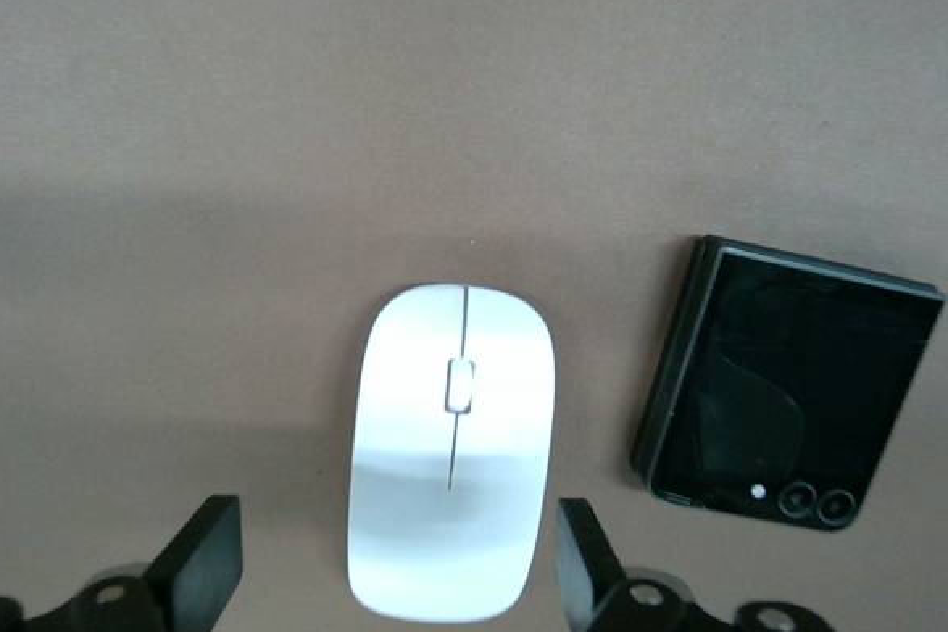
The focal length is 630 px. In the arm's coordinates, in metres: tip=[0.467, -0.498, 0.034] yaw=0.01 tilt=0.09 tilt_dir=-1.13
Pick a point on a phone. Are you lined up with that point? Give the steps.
Phone: pixel (787, 400)
Going straight down, the gripper lands at: (399, 517)
Gap right in the picture: about 0.116 m
Gap up in the picture: about 0.029 m
Picture right, in the arm's axes = (cos(yaw), sin(yaw)) = (cos(0.01), sin(0.01)) = (1.000, 0.010)
Picture up, in the arm's axes = (-sin(yaw), cos(yaw)) = (-0.010, 1.000)
Move = gap right * picture right + gap up * picture up = 0.116 * (1.000, 0.010) + 0.029 * (-0.010, 1.000) = (0.116, 0.030) m
Target = tip + move = (0.467, -0.498) + (0.116, 0.030) = (0.583, -0.468) m
Distance to move = sqrt(0.116^2 + 0.030^2) = 0.120 m
Lined up (within 0.02 m)? 0.120 >= 0.02, so no
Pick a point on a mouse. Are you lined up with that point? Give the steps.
Mouse: pixel (452, 455)
Going straight down, the gripper lands at: (399, 517)
Gap right in the picture: about 0.015 m
Gap up in the picture: about 0.019 m
Picture right, in the arm's axes = (cos(yaw), sin(yaw)) = (cos(0.01), sin(0.01)) = (1.000, 0.010)
Picture up, in the arm's axes = (-sin(yaw), cos(yaw)) = (-0.010, 1.000)
Move = gap right * picture right + gap up * picture up = 0.015 * (1.000, 0.010) + 0.019 * (-0.010, 1.000) = (0.015, 0.019) m
Target = tip + move = (0.467, -0.498) + (0.015, 0.019) = (0.482, -0.479) m
Distance to move = sqrt(0.015^2 + 0.019^2) = 0.024 m
Lined up (within 0.02 m)? 0.024 >= 0.02, so no
